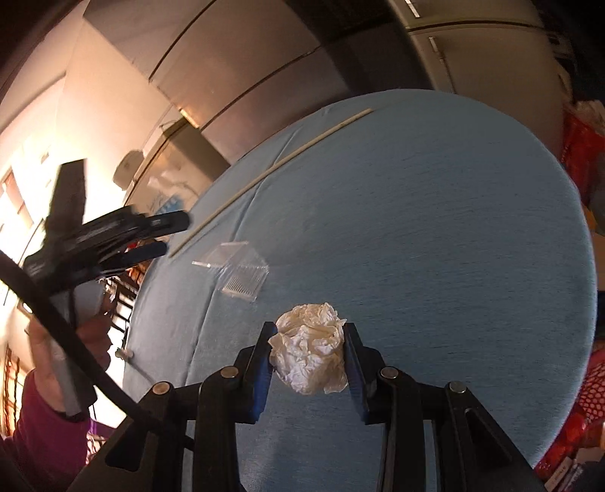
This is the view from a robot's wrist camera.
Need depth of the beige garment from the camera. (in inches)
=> I can't see the beige garment here.
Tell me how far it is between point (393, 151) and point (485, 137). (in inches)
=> approx. 4.7 inches
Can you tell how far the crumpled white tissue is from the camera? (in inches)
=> approx. 3.8 inches
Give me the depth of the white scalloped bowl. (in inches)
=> I can't tell, because I don't see any white scalloped bowl.
